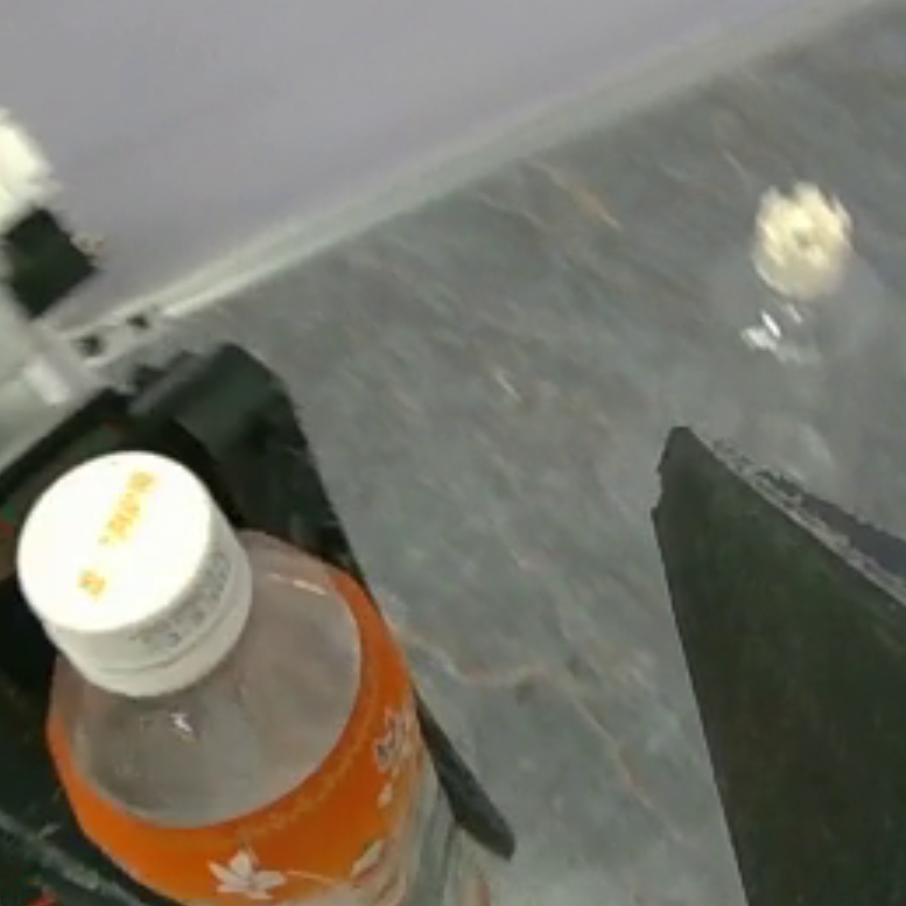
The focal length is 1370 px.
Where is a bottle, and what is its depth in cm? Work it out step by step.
Location: (236, 743)
Endpoints: (78, 816), (409, 693)
Size in the image = sqrt((409 - 78)**2 + (816 - 693)**2) = 353 px
Real size ~ 6.0 cm
Distance from the camera = focal length * real size / size in the image = 1370 * 6.0 / 353 = 23.3 cm
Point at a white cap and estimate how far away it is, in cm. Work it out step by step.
Location: (134, 568)
Endpoints: (68, 472), (201, 673)
Size in the image = sqrt((201 - 68)**2 + (673 - 472)**2) = 241 px
Real size ~ 3.5 cm
Distance from the camera = focal length * real size / size in the image = 1370 * 3.5 / 241 = 19.9 cm
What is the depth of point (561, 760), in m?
0.588
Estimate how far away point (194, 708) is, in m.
0.212
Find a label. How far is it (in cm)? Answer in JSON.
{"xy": [313, 844], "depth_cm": 22.6}
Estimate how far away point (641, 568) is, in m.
0.634
